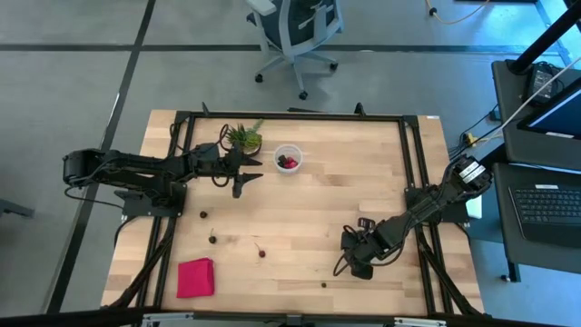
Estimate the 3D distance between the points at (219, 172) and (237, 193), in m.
0.087
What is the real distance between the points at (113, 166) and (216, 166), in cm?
26.8
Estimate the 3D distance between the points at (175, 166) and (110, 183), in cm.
17.6
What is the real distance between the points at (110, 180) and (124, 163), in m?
0.089
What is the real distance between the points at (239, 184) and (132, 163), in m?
0.291
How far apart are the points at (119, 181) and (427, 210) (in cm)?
80.4
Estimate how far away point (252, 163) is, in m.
0.950
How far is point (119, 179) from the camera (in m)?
0.794
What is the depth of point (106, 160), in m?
0.710
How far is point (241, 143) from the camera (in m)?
0.932
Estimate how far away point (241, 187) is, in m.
0.870
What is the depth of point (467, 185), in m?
0.683
